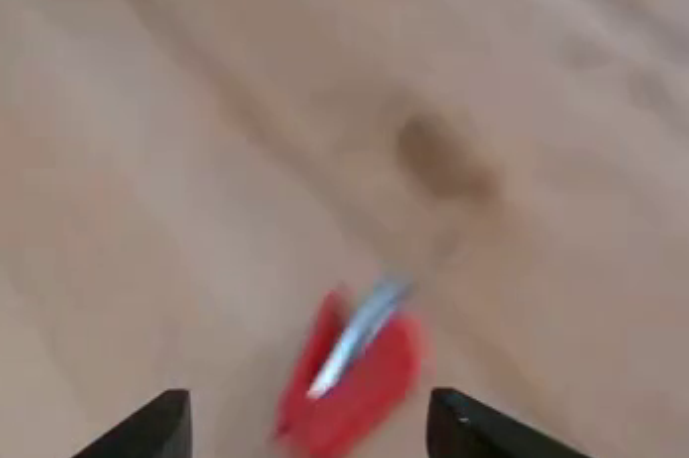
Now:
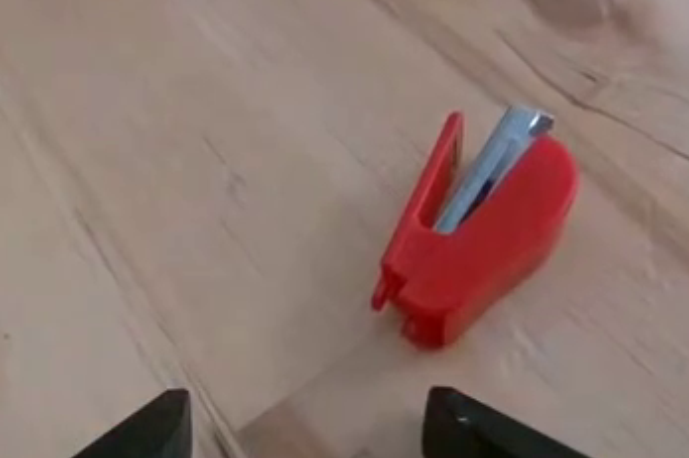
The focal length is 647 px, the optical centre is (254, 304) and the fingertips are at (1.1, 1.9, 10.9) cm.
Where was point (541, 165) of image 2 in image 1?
[394, 334]
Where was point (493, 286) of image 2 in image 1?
[366, 421]
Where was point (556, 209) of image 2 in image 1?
[413, 363]
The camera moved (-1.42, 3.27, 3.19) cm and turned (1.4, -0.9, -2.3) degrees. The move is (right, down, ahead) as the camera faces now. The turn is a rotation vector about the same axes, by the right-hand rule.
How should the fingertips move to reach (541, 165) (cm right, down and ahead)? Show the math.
Match in image 1: (394, 334)
Lens distortion: small
Without the rotation = (394, 334) rotated by (-1.4, 0.9, 2.3) degrees = (403, 356)
Parallax in y = 356 - 165 = 191 px
Pixels from centre = 356 - 304 = 52 px
Depth = (focal length × move down - pixels from centre × move ahead) / parallax = (647 × 3.27 - 52 × 3.19) / 191 = (2115.69 - 165.88) / 191 = 1949.81 / 191 = 10.2 cm
Right of the camera = (x - centre x) × depth / focal length = (541 - 254) × 10.2 / 647 = 4.5 cm
Down from the camera = (y - centre y) × depth / focal length = (165 - 304) × 10.2 / 647 = -2.2 cm
Offset = (right, down, depth) - fingertips = (4.5, -2.2, 10.2) - (1.1, 1.9, 10.9) = (3.4, -4.1, -0.7) cm
Between the fingers? no
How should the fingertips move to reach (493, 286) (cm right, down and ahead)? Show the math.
Match in image 1: (366, 421)
Lens distortion: small
Without the rotation = (366, 421) rotated by (-1.4, 0.9, 2.3) degrees = (372, 442)
Parallax in y = 442 - 286 = 156 px
Pixels from centre = 442 - 304 = 138 px
Depth = (focal length × move down - pixels from centre × move ahead) / parallax = (647 × 3.27 - 138 × 3.19) / 156 = (2115.69 - 440.22) / 156 = 1675.47 / 156 = 10.7 cm
Right of the camera = (x - centre x) × depth / focal length = (493 - 254) × 10.7 / 647 = 4.0 cm
Down from the camera = (y - centre y) × depth / focal length = (286 - 304) × 10.7 / 647 = -0.3 cm
Offset = (right, down, depth) - fingertips = (4.0, -0.3, 10.7) - (1.1, 1.9, 10.9) = (2.9, -2.2, -0.2) cm
Between the fingers? no
